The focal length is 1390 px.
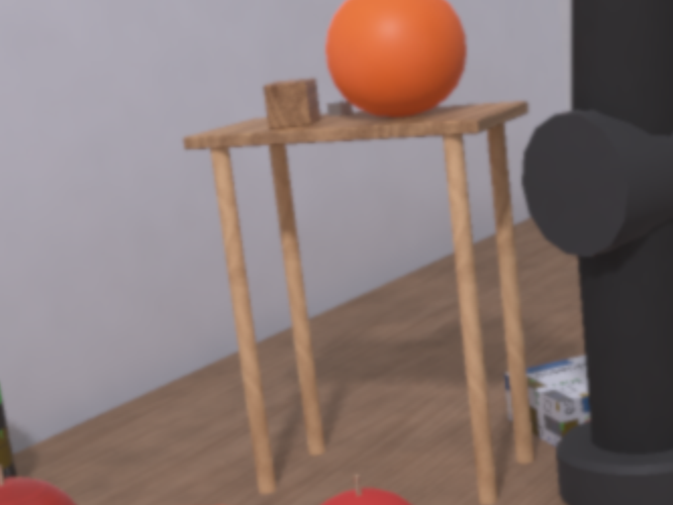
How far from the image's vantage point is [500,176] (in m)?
0.86

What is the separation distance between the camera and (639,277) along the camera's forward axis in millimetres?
766

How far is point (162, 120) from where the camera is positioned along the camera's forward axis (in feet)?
3.98

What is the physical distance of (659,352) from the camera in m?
0.77
